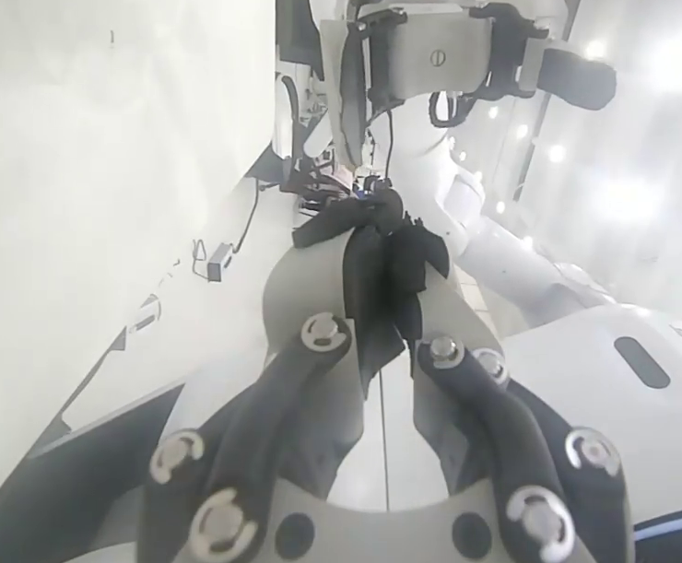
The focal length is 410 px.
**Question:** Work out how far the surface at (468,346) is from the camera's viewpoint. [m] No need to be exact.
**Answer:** 0.09 m

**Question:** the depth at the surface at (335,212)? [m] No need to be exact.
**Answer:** 0.14 m

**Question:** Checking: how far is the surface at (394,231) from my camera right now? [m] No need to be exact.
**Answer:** 0.13 m

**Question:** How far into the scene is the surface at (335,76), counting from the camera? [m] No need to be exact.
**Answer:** 0.20 m

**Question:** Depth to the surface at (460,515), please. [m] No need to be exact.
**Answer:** 0.06 m

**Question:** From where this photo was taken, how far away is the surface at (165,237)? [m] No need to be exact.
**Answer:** 0.41 m

